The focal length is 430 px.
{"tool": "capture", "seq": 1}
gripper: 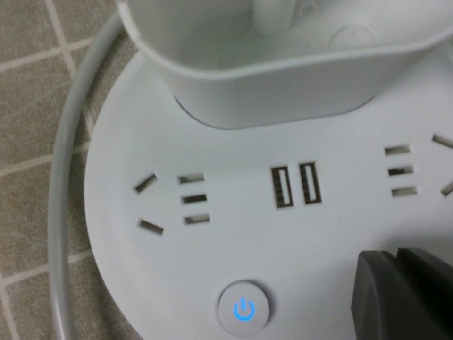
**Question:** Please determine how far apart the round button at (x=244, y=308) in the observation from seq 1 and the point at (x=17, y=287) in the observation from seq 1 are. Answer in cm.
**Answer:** 8.9 cm

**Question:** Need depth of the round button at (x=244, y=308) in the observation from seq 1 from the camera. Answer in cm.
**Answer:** 12.4 cm

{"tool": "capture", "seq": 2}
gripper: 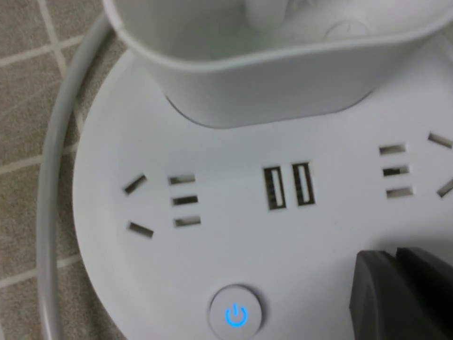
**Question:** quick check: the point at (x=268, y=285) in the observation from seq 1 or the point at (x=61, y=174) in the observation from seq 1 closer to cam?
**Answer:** the point at (x=268, y=285) in the observation from seq 1

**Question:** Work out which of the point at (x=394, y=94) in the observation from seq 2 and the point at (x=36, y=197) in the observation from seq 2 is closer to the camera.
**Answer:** the point at (x=394, y=94) in the observation from seq 2

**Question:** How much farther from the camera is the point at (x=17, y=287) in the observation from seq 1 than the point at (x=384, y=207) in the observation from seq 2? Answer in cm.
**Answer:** 3.4 cm

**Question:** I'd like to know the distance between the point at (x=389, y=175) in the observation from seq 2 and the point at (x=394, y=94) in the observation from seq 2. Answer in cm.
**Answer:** 2.4 cm

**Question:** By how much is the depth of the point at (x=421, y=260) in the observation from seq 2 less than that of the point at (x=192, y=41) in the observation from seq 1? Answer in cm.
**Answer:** 2.5 cm

